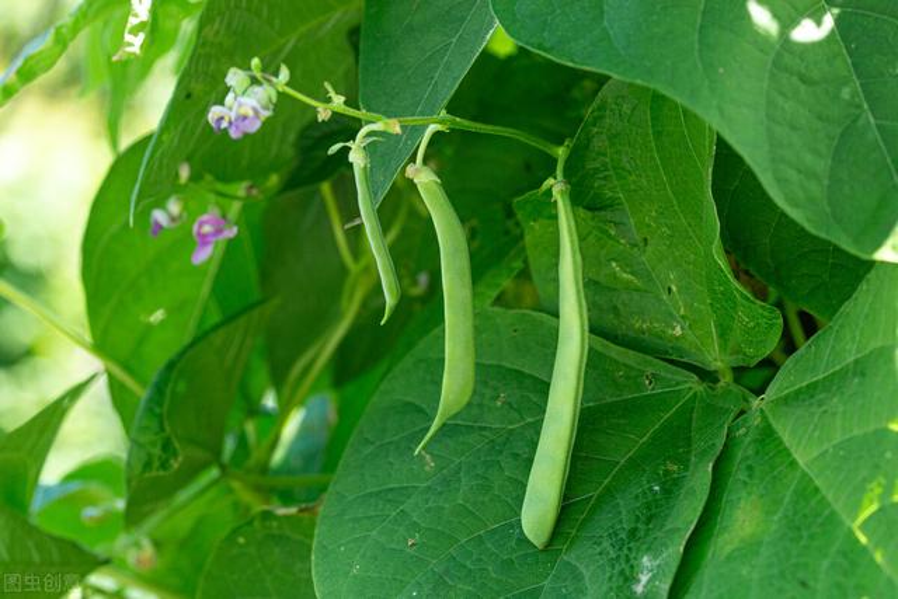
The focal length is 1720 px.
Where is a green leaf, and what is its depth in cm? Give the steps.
Position in the image: (651, 236)
Endpoints: (595, 104), (707, 368)
Size in the image = √((707 − 595)² + (368 − 104)²) = 287 px
Physical size ≈ 8.6 cm
Distance = focal length × physical size / size in the image = 1720 × 8.6 / 287 = 51.5 cm
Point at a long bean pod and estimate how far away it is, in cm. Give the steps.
Position in the image: (560, 387)
Endpoints: (540, 547), (566, 183)
Size in the image = √((566 − 540)² + (547 − 183)²) = 365 px
Physical size ≈ 10.3 cm
Distance = focal length × physical size / size in the image = 1720 × 10.3 / 365 = 48.5 cm
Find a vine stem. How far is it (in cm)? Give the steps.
Position in the image: (418, 121)
Endpoints: (253, 73), (559, 146)
Size in the image = √((559 − 253)² + (146 − 73)²) = 315 px
Physical size ≈ 8.9 cm
Distance = focal length × physical size / size in the image = 1720 × 8.9 / 315 = 48.6 cm
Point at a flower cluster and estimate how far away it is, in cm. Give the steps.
Position in the image: (201, 227)
Endpoints: (150, 212), (232, 237)
Size in the image = √((232 − 150)² + (237 − 212)²) = 86 px
Physical size ≈ 3.2 cm
Distance = focal length × physical size / size in the image = 1720 × 3.2 / 86 = 64.0 cm
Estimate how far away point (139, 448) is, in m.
0.632
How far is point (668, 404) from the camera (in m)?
0.518
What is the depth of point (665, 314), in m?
0.527
